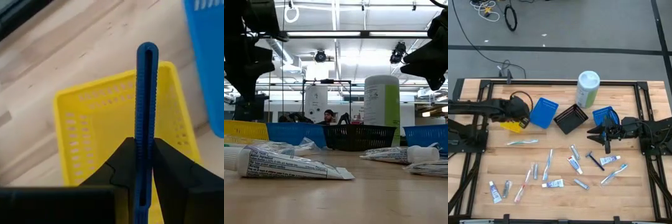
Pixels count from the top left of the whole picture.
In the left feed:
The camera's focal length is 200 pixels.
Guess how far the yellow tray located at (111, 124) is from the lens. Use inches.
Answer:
8.9 in.
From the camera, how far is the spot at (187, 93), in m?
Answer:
0.212 m.
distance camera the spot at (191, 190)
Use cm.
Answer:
5.5 cm.
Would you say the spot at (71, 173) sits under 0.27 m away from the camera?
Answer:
Yes.
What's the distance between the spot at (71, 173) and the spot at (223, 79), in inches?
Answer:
7.0 in.
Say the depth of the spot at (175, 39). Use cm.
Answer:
22.4 cm.
